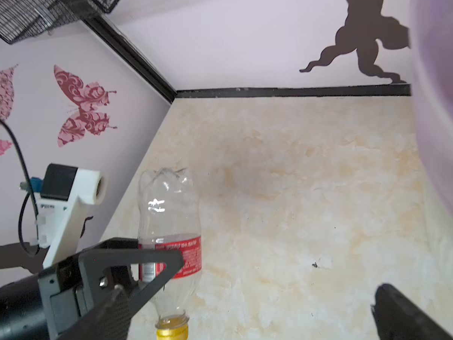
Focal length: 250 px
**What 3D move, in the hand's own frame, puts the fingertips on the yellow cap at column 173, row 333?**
Left 6.5 cm / down 12.2 cm / forward 6.1 cm.

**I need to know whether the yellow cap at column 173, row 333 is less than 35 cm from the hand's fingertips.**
Yes.

